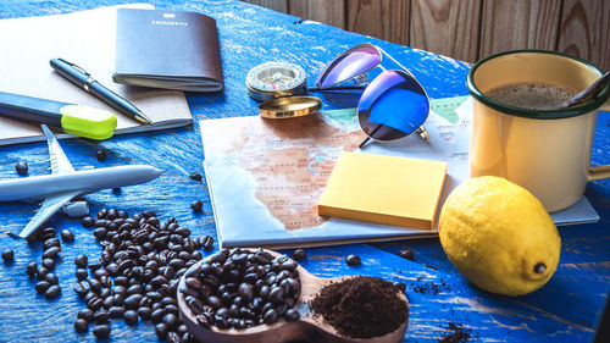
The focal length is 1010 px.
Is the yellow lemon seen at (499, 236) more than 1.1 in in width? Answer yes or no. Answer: Yes
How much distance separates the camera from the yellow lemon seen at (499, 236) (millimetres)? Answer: The depth is 672 mm.
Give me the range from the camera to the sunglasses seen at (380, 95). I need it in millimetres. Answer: It's 859 mm away.
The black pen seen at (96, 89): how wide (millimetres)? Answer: Maybe 12 mm.
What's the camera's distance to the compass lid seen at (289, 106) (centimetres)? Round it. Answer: Its depth is about 89 cm.
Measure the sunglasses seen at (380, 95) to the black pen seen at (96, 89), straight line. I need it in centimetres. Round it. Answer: roughly 26 cm
